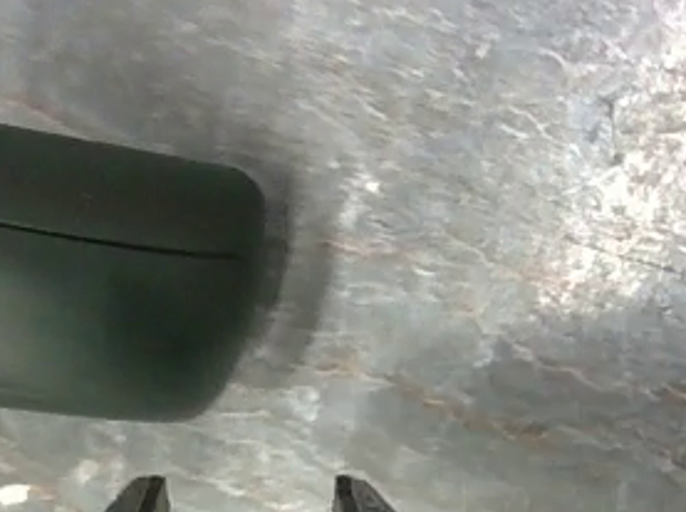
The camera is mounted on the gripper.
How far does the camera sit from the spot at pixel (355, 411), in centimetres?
That's 16.8 centimetres.
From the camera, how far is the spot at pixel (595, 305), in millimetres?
Somewhere near 140 millimetres.
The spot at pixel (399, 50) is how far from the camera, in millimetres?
It's about 152 millimetres away.
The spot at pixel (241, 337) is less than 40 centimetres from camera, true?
Yes.
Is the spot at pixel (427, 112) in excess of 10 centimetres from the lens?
Yes.
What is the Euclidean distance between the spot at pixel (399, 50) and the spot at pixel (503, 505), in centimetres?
Around 7.2 centimetres, point to point.
